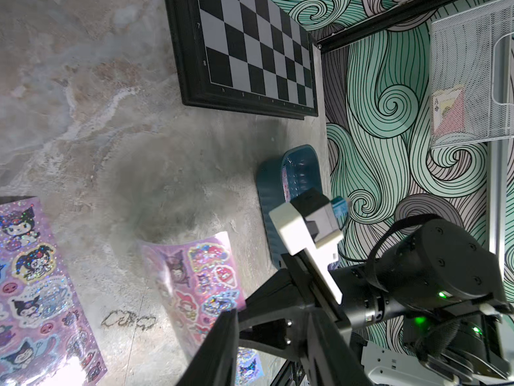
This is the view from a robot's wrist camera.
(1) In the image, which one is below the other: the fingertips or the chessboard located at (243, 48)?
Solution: In the image, the fingertips are below the chessboard located at (243, 48).
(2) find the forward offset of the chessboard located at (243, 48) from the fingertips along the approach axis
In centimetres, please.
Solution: The forward distance from the fingertips along the tool axis to the chessboard located at (243, 48) is 32.7 cm.
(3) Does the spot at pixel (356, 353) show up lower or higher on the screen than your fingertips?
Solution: The spot at pixel (356, 353) is lower in the picture.
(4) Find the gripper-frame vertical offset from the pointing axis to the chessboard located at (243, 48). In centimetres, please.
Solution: For the arm to point straight at the chessboard located at (243, 48), its up/down shift in the gripper's frame is 12.1 cm up.
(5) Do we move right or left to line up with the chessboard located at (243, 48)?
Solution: To grasp the chessboard located at (243, 48), the jaws have to slide left.
